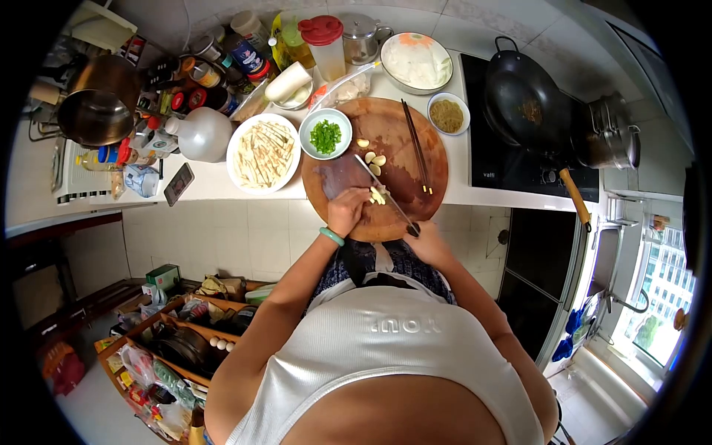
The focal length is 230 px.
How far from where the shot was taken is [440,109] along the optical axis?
0.537 m

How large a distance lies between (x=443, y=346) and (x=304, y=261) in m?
0.331

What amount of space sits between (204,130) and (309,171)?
0.992 ft

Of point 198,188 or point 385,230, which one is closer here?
point 385,230

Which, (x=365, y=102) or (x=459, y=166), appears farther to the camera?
(x=459, y=166)

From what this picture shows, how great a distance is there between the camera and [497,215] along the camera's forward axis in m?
1.453

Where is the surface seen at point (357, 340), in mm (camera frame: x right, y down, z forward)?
(5, 129, 221)

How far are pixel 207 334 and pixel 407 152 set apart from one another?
1114 millimetres

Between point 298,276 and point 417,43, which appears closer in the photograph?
point 298,276

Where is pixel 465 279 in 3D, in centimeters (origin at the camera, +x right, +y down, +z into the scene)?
(20.9, 11.1, 37.6)

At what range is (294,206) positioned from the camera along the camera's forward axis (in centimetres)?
144.1

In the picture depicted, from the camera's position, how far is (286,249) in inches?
57.75

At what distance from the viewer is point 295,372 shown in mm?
184

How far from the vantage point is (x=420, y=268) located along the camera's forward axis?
45.6 cm

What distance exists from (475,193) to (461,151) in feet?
0.477

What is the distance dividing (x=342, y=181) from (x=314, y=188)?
0.072 meters

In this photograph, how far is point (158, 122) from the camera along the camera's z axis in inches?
15.75

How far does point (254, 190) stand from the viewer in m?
0.552

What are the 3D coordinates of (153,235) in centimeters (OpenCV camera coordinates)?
(-184.5, 14.4, 150.5)

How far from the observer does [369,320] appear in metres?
0.247

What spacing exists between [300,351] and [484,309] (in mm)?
318
